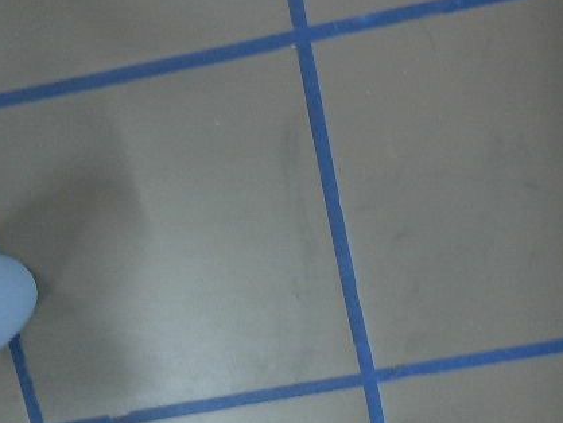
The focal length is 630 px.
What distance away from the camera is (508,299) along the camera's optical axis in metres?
0.417

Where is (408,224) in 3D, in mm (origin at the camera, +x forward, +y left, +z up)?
(420, -86, -9)

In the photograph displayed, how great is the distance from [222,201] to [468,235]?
6.65 inches

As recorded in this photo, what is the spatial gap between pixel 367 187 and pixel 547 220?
0.123 meters

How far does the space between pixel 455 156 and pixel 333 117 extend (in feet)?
0.281

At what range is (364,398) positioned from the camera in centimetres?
43.9

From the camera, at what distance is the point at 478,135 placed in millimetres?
407

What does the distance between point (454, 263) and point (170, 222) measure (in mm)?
198

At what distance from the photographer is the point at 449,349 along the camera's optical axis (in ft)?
1.400

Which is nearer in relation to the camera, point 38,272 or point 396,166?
point 396,166

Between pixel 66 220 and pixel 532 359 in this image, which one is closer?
pixel 532 359

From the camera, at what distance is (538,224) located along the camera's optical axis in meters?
0.408

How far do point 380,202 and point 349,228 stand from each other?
0.090 ft

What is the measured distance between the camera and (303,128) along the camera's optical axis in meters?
0.422

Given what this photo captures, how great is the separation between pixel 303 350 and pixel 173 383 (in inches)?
3.89

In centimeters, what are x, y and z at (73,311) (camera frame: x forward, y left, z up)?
(45.9, 14.9, -7.2)

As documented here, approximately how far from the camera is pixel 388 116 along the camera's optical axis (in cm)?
41.3

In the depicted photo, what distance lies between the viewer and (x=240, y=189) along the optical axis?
432 mm

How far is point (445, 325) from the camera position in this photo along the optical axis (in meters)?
0.425

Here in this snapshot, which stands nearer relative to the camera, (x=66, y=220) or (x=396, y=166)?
(x=396, y=166)

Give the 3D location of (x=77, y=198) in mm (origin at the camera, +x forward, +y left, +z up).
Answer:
(448, 141, 8)
